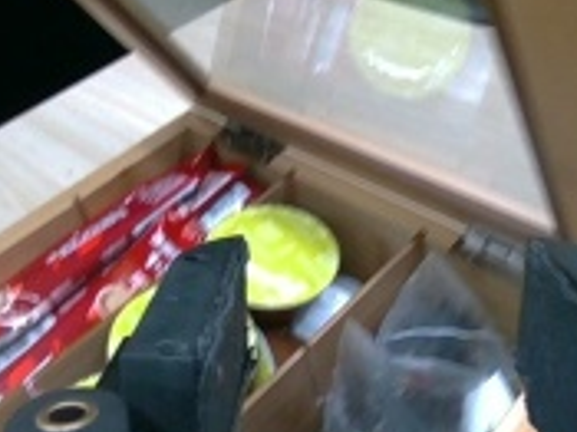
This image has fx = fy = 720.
Prompt: What distance separates the surface at <212, 126> from the camera?
(1) 63.5cm (2) 113.8cm (3) 19.8cm (4) 35.5cm
Response: 4

Prompt: Which is farther out, the surface at <143, 74> or the surface at <417, 410>?
(1) the surface at <417, 410> (2) the surface at <143, 74>
Response: 2

Prompt: Between the crinkled sachets at <374, 427> and the surface at <489, 265>, what's the distance?
(1) 30.5cm (2) 15.5cm (3) 7.8cm
Response: 3

